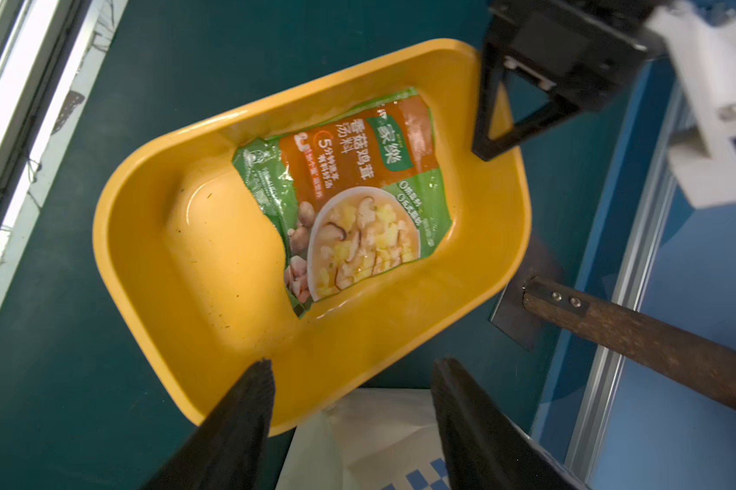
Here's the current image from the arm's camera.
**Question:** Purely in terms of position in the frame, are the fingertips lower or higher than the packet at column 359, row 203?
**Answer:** The fingertips are lower in the frame.

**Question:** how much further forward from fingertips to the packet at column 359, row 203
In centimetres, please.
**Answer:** 14.8 centimetres or so.

